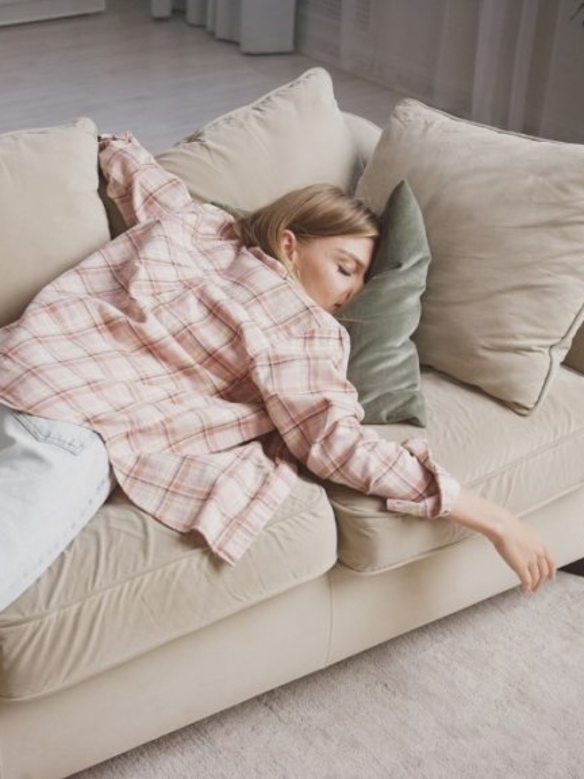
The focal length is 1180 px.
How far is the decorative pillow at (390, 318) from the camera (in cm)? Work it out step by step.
Opposite edges: (401, 180), (394, 425)
Physical size: about 38.0 cm
Size in pixels = sqrt((401 - 394)^2 + (425 - 180)^2) = 245 px
Distance from the camera = focal length * physical size / size in pixels = 1180 * 38.0 / 245 = 183.0 cm
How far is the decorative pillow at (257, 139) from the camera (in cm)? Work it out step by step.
Opposite edges: (161, 165), (331, 76)
Physical size: about 34.6 cm
Size in pixels = sqrt((331 - 161)^2 + (165 - 76)^2) = 192 px
Distance from the camera = focal length * physical size / size in pixels = 1180 * 34.6 / 192 = 212.6 cm
